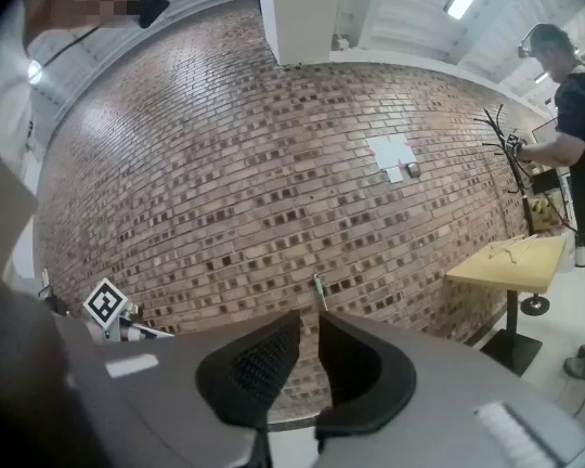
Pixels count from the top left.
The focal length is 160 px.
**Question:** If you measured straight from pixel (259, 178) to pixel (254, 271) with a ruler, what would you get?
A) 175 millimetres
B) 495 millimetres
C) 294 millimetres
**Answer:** B

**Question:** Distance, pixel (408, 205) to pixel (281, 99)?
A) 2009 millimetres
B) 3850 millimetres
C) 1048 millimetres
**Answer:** C

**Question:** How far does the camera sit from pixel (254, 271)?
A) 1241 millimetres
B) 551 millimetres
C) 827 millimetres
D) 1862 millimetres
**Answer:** C

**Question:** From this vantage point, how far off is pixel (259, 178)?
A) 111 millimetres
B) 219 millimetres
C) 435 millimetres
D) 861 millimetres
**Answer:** D

